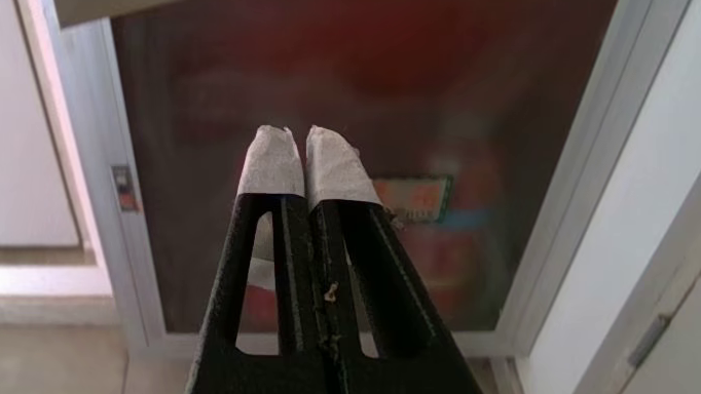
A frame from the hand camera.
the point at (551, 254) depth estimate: 1.066 m
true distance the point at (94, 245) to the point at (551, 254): 0.829 m
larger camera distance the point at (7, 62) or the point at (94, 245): The point at (94, 245)
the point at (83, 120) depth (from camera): 0.798 m
